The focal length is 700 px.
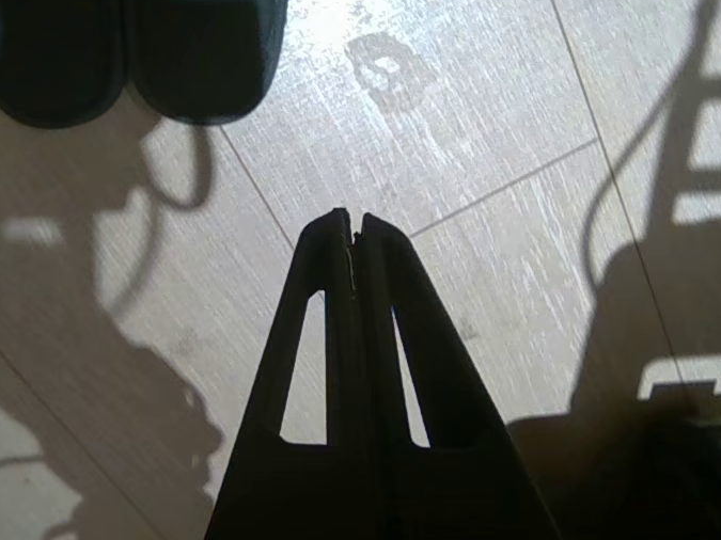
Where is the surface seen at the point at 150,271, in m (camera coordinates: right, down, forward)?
(-0.129, 0.001, 0.413)

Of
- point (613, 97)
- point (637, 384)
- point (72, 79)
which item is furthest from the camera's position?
point (637, 384)

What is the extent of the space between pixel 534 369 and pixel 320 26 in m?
0.279

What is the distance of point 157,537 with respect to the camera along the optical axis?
497 millimetres

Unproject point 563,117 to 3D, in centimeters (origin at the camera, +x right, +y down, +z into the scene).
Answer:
(12.1, -9.2, 42.7)

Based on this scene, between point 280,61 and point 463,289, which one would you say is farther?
point 463,289

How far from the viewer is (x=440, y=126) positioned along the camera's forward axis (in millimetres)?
414

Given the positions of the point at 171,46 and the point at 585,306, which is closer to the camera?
the point at 171,46

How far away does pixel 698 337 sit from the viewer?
518 millimetres

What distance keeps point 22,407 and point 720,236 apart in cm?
47.7

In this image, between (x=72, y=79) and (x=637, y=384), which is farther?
(x=637, y=384)

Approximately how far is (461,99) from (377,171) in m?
0.064

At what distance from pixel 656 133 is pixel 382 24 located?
188 mm

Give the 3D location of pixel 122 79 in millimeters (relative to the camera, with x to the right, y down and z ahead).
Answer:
(-128, -103, 361)

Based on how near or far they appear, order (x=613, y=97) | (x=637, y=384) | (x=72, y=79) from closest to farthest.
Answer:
(x=72, y=79) → (x=613, y=97) → (x=637, y=384)

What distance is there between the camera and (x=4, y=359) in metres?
0.418

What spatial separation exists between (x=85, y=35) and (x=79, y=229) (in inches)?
4.41

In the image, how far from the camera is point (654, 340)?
51.2 centimetres

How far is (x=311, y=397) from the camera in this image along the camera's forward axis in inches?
18.60

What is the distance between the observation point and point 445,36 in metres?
0.392

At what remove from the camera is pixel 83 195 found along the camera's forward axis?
386 millimetres

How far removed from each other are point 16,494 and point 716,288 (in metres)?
0.508

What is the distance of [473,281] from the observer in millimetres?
462
